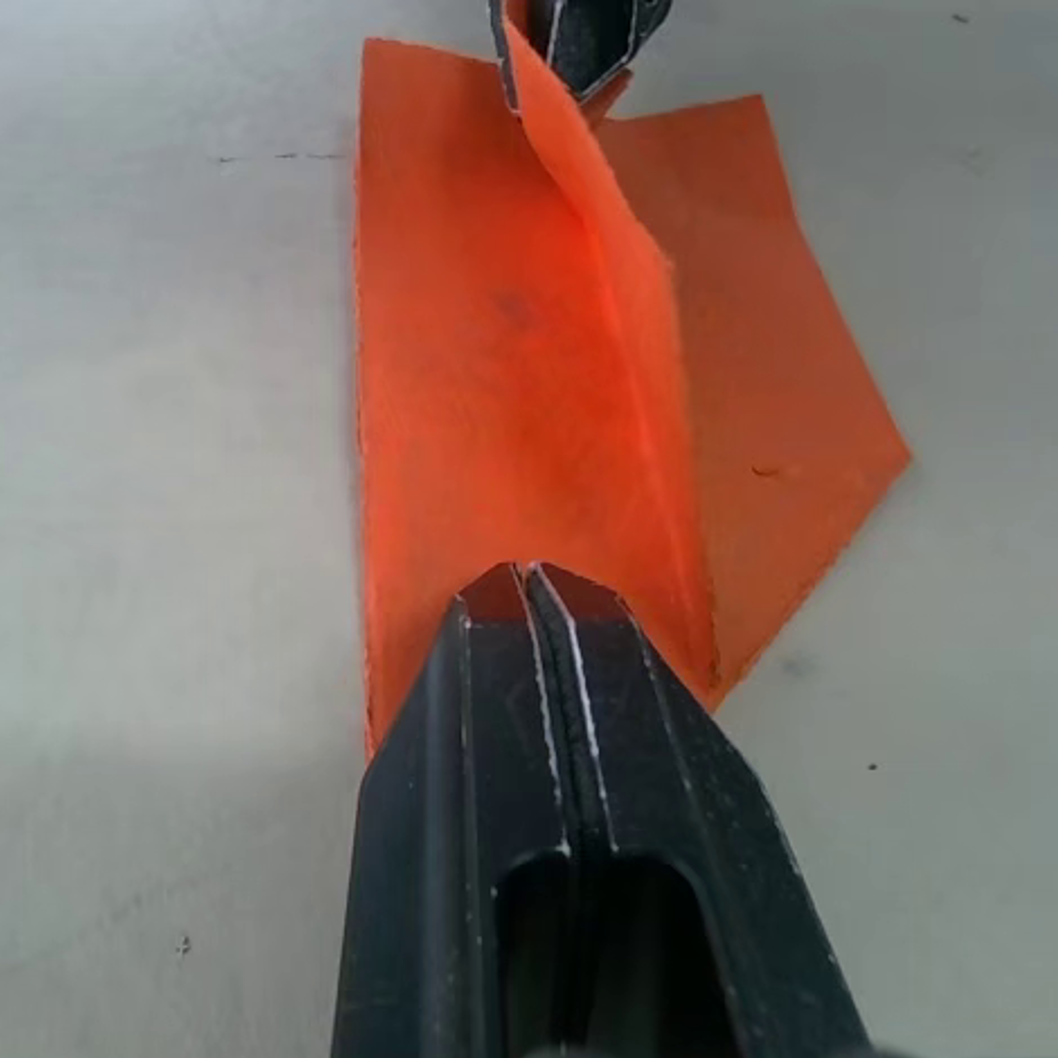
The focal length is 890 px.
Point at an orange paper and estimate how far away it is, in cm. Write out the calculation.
Location: (617, 388)
Edge pixels: (357, 389), (868, 374)
Apparent size = √((868 − 357)² + (389 − 374)²) = 511 px
Physical size ≈ 7.2 cm
Distance from the camera = focal length × physical size ÷ apparent size = 890 × 7.2 ÷ 511 = 12.5 cm
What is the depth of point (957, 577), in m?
0.113
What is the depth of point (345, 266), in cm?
14.0
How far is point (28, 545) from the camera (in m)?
0.115
